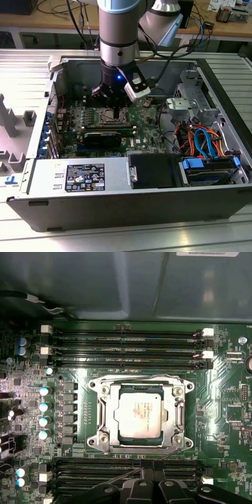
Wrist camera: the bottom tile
(1) Let me know the depth of the spot at pixel column 207, row 349. (Unit: meters) No need to be exact. Leave out the unit.
Solution: 0.19
(2) In this picture, how far from the camera is the cpu cover at column 107, row 411? (Unit: meters) No need to be exact. Leave out the unit.
Solution: 0.20
(3) Depth estimate for the spot at pixel column 16, row 398, please. (Unit: meters) No need to be exact. Leave out the unit.
Solution: 0.21
(4) does the spot at pixel column 86, row 471 sit closer to the lens than the spot at pixel column 143, row 493 does
Solution: no
(5) What's the distance to the spot at pixel column 189, row 354 from the camera position? (Unit: meters) No need to be exact. Leave out the unit.
Solution: 0.20
